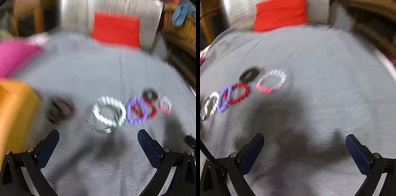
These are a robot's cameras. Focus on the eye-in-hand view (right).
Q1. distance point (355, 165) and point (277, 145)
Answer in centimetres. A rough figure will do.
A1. 11 cm

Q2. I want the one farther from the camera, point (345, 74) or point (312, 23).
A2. point (312, 23)

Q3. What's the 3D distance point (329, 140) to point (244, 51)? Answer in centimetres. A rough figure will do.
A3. 39 cm

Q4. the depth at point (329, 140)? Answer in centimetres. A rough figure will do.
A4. 12 cm

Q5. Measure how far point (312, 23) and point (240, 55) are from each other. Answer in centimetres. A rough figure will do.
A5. 70 cm

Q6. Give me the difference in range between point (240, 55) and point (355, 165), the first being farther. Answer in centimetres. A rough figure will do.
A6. 20 cm

